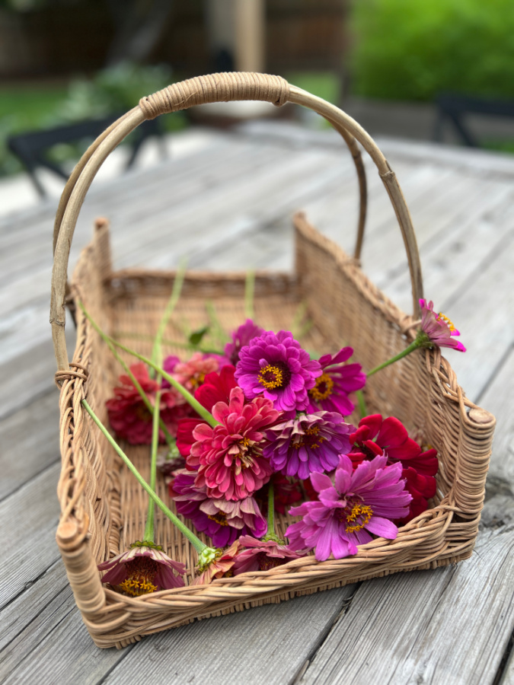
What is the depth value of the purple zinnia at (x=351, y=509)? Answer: 501 mm
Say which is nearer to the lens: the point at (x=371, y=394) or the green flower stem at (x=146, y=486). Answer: The green flower stem at (x=146, y=486)
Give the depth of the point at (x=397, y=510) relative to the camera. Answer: 509 mm
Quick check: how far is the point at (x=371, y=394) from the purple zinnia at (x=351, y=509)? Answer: 194 mm
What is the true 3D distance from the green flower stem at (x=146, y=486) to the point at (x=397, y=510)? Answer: 155 mm
